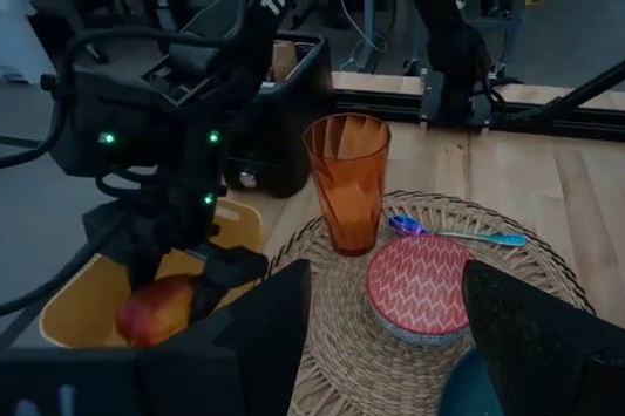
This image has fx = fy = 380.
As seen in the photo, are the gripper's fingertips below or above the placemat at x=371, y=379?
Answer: above
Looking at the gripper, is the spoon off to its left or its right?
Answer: right
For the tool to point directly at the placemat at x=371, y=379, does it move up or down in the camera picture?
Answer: down
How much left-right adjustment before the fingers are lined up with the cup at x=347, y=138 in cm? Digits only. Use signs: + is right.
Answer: -2.5
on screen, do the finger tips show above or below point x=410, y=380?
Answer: above
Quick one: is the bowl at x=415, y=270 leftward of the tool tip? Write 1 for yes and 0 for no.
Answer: 0
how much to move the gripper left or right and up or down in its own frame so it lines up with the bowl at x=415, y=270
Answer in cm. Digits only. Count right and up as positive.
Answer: (4.8, -13.4)
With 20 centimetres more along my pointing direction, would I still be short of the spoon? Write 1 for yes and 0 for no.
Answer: 1
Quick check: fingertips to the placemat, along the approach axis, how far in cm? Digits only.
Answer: 19.8
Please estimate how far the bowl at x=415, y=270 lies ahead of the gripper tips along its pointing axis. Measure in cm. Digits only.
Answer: 25.6
